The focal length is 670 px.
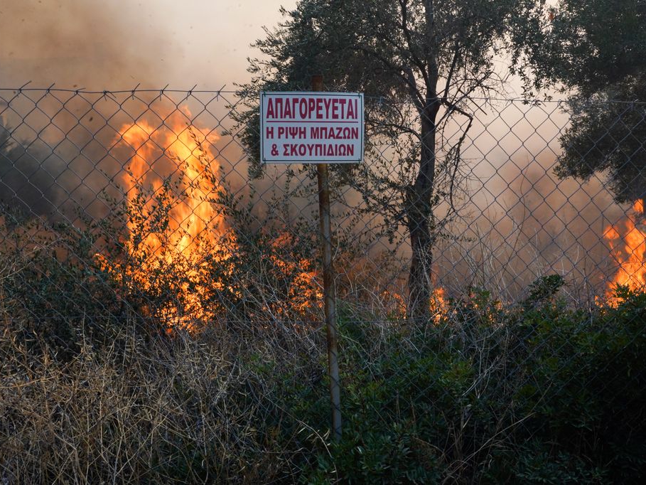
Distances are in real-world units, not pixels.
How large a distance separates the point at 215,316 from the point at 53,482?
1.66 metres

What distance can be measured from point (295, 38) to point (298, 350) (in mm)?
7420

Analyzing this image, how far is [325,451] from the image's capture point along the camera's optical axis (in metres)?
3.05

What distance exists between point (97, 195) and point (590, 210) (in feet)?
49.3

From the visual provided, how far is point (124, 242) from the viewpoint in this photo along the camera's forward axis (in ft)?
16.5

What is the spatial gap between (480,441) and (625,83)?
10936 mm

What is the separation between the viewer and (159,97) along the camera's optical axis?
291cm

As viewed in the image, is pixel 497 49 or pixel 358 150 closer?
pixel 358 150

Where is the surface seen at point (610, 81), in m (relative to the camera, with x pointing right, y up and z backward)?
(5.25, 2.94, -12.20)

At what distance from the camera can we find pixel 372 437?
3.01 m

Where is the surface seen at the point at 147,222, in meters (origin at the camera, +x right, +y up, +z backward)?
(-1.46, 0.16, -5.59)

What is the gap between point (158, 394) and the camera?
10.4ft

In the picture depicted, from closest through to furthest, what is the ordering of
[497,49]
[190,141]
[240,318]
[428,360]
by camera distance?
[428,360]
[240,318]
[190,141]
[497,49]

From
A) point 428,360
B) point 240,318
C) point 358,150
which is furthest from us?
point 240,318

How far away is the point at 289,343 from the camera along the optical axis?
3750mm

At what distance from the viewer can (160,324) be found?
4172 mm

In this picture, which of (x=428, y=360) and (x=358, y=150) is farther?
(x=428, y=360)

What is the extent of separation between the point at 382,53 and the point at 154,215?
226 inches

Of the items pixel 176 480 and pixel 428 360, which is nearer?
pixel 176 480

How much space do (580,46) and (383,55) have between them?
12.4 ft

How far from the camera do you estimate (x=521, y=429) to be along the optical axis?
11.0ft

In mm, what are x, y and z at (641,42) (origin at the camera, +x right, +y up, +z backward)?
(5435, 3415, -11393)

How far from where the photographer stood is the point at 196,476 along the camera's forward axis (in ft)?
9.63
